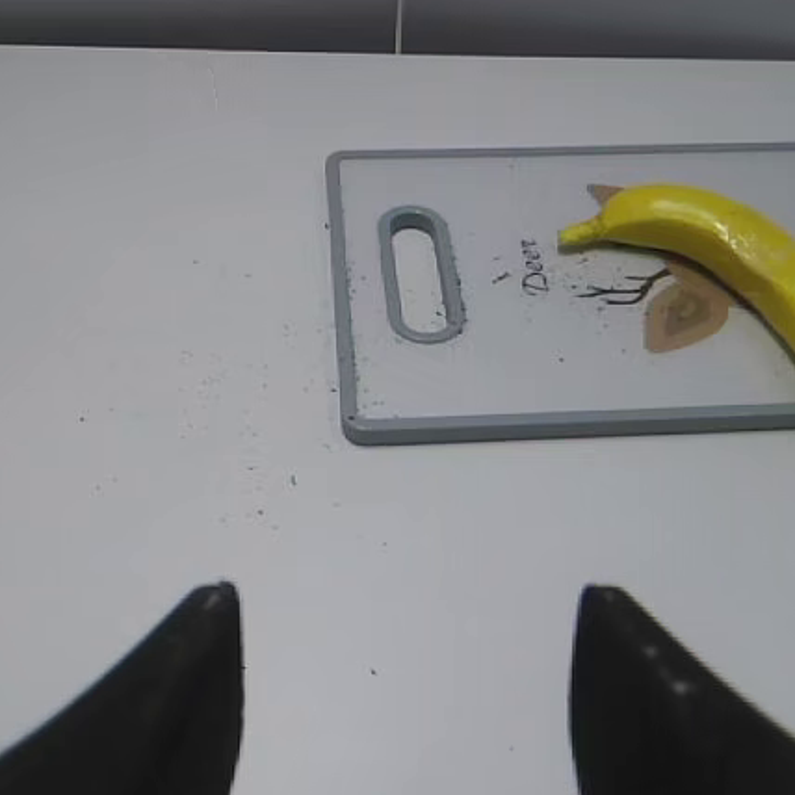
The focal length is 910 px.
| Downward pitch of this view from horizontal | 48° |
